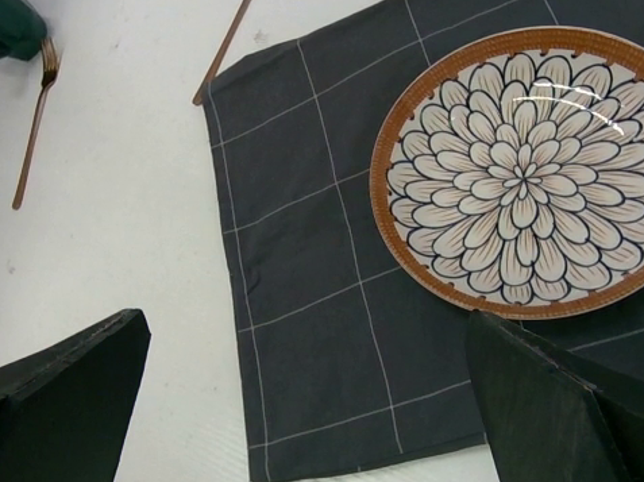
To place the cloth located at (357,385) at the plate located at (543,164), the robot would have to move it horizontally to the right in the image.
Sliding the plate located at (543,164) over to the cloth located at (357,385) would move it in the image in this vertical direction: down.
